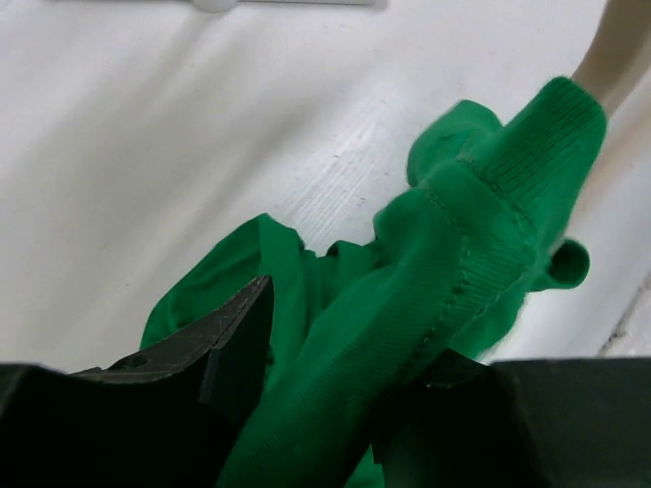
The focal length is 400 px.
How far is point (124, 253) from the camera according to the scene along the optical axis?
382 mm

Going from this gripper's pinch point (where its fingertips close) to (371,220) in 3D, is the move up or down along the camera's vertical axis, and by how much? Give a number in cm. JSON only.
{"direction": "up", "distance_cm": 4.5}

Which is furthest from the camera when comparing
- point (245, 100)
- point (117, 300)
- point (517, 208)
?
point (245, 100)

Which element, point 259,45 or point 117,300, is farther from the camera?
point 259,45

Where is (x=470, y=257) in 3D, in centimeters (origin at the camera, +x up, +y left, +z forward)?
(-0.2, -2.7, 7.5)

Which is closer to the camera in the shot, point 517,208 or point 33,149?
point 517,208

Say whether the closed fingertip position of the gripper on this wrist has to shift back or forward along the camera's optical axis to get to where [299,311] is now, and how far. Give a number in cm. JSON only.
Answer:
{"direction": "forward", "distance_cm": 18.6}

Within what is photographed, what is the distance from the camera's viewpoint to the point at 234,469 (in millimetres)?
87

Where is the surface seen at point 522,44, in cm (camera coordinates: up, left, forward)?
(21.7, -20.5, 41.5)

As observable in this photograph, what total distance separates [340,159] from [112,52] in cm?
27.1

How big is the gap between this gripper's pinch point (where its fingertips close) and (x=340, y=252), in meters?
0.223

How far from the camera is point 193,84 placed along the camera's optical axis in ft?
1.349

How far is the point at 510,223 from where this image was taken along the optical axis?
0.074 metres

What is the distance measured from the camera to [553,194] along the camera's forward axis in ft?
0.245

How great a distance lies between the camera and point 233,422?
0.291 feet

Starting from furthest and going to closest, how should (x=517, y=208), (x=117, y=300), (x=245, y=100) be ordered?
1. (x=245, y=100)
2. (x=117, y=300)
3. (x=517, y=208)

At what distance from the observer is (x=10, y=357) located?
36.7 centimetres

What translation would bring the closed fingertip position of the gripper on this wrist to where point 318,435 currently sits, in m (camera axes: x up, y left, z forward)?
(-0.022, -0.004, -0.069)

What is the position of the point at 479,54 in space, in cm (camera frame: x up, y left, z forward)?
(20.5, -15.9, 41.4)

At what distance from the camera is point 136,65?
41.6 centimetres

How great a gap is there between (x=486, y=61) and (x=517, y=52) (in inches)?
1.36

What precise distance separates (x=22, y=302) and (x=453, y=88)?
473 millimetres

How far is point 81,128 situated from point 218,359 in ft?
1.394

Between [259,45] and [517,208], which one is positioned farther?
[259,45]

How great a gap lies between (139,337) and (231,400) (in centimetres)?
32.4

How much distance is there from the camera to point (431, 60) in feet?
1.355

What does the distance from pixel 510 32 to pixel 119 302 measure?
1.585 feet
